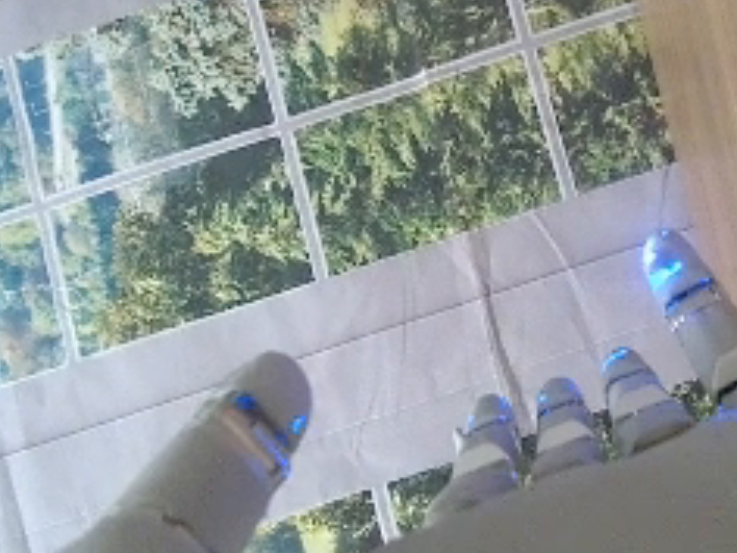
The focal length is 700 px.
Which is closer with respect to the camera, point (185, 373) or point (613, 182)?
point (613, 182)

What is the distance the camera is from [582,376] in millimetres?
494

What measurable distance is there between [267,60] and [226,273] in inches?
6.04

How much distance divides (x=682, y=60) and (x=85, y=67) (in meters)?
0.453

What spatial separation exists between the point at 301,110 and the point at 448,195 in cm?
12.9

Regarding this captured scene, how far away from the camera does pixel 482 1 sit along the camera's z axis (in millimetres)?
535

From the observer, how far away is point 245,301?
56.1cm

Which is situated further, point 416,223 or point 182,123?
point 182,123

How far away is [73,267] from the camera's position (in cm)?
59.8

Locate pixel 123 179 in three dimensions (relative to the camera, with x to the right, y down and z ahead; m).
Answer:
(-0.177, -0.067, 0.595)

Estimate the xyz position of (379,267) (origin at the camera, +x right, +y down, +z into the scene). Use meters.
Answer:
(0.013, -0.006, 0.537)

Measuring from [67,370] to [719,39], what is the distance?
505 millimetres

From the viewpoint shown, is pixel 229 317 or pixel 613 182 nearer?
pixel 613 182

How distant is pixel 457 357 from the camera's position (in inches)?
20.36

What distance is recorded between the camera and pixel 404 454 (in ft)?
1.708

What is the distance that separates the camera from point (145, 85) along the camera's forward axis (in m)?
0.598

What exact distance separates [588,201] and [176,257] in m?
0.314

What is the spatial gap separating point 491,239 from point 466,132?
0.077 meters

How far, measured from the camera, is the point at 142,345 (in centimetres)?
57.8

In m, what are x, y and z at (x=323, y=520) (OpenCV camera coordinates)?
(-0.028, 0.164, 0.530)

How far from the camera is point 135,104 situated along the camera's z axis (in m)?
0.599
